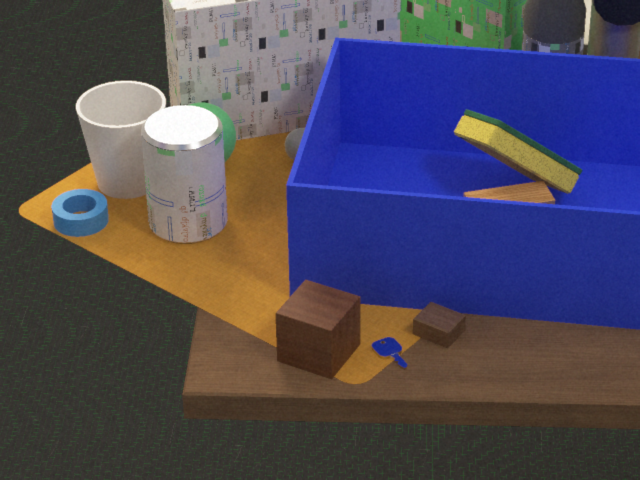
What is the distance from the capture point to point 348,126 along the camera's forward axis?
1.772 m

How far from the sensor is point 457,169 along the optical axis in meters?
1.741

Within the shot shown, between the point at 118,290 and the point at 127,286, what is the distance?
18mm

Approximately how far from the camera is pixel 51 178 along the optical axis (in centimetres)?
332.3

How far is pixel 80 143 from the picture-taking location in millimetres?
3420

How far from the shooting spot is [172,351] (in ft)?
9.517

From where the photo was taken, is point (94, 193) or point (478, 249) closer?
point (478, 249)

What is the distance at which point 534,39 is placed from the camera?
172.1 centimetres

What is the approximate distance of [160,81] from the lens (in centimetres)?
360.7

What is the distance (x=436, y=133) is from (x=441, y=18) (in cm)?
18.5

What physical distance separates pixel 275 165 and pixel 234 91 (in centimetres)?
8.4

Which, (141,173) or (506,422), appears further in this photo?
(141,173)

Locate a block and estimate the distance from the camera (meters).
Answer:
(439, 324), 1.517 meters

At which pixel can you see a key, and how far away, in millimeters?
(389, 350), 1514 millimeters

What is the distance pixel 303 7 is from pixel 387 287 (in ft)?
1.074

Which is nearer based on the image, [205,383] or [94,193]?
[205,383]

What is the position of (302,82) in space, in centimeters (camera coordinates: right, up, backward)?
(-1.8, 15.8, -177.8)

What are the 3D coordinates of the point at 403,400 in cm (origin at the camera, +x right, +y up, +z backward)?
(6.9, -13.3, -147.1)

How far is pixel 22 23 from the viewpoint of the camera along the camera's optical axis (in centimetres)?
381.5
